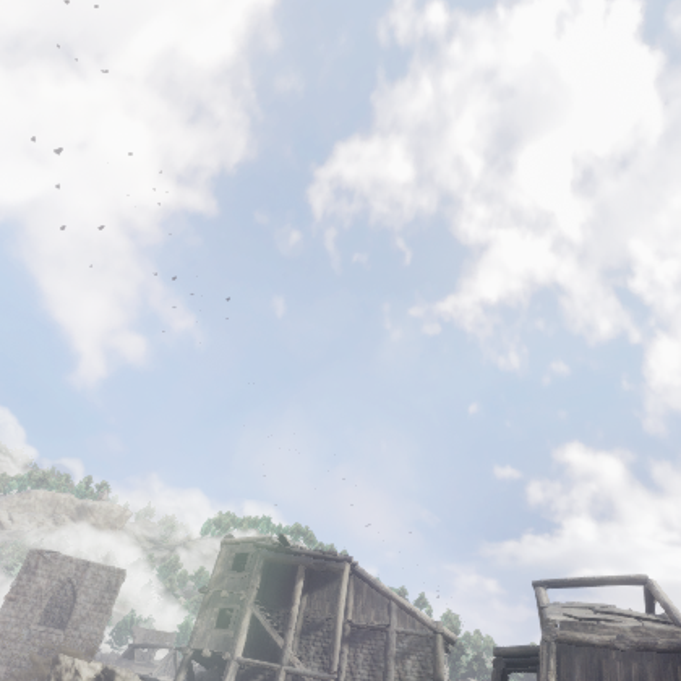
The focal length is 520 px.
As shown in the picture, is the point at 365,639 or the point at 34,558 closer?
the point at 365,639

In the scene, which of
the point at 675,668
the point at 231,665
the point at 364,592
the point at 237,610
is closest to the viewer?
the point at 675,668

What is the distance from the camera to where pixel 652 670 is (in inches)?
649

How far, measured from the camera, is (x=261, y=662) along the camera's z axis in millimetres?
22708

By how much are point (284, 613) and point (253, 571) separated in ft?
10.00

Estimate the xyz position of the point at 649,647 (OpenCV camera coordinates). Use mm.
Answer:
(10991, 11039, 16899)

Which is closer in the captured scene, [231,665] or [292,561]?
[231,665]

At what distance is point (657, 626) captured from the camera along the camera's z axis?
17.5 metres

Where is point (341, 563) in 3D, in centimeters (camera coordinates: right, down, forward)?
(8, 1176, 2567)

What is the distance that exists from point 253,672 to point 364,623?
595 cm

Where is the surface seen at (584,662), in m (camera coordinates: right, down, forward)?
(8.86, 11.78, 17.25)

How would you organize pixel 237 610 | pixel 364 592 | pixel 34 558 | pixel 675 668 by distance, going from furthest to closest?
pixel 34 558 → pixel 364 592 → pixel 237 610 → pixel 675 668

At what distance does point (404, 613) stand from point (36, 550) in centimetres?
2403

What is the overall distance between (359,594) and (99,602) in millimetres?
17782

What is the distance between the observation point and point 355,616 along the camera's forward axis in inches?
1017

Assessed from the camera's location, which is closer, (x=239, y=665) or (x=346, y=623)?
(x=239, y=665)

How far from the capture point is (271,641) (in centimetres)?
2528

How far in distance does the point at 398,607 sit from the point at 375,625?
1.53 metres

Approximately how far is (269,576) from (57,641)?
14681 millimetres

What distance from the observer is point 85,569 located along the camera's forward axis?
33126mm

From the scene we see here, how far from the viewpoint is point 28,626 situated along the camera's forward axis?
1195 inches

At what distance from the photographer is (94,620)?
104ft

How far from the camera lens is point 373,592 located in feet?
87.3
